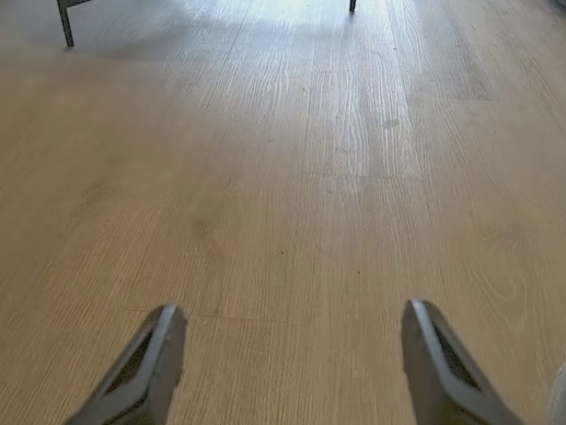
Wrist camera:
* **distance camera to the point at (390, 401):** 50 cm
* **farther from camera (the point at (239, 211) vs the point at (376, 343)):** the point at (239, 211)
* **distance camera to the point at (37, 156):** 83 cm
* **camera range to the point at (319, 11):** 134 cm
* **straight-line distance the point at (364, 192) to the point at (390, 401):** 33 cm
